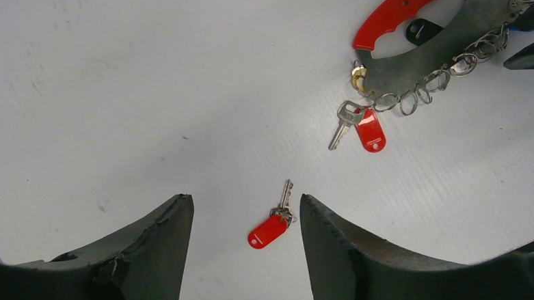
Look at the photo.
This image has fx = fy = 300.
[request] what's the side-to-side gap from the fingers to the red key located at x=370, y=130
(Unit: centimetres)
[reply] right: 12.4 cm
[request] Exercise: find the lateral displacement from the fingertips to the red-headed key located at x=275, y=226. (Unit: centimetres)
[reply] right: 3.0 cm
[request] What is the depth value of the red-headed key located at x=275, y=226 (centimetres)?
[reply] 32.2 cm
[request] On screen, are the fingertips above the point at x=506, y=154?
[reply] no
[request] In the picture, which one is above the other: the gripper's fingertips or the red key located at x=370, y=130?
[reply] the red key located at x=370, y=130
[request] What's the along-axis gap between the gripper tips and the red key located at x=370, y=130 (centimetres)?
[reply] 13.7 cm
